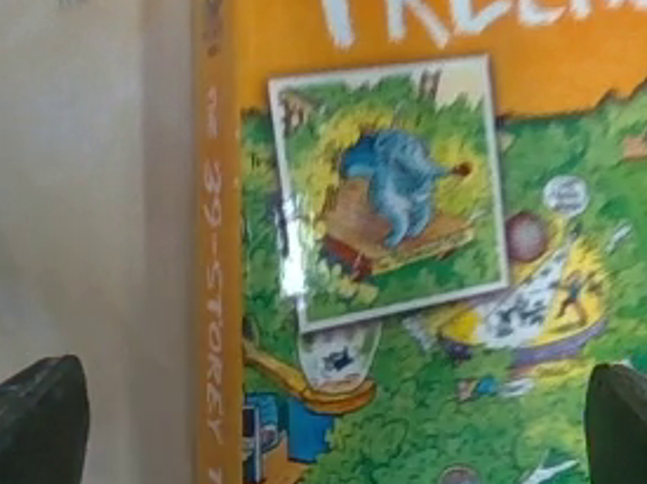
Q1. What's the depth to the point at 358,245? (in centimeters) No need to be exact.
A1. About 16cm.

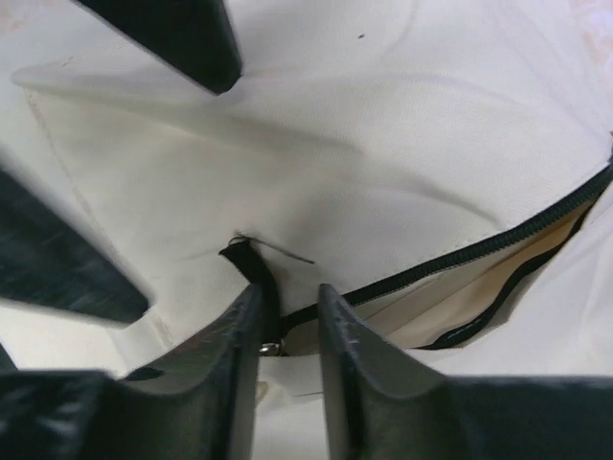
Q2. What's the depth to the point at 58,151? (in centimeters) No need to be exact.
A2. About 17cm.

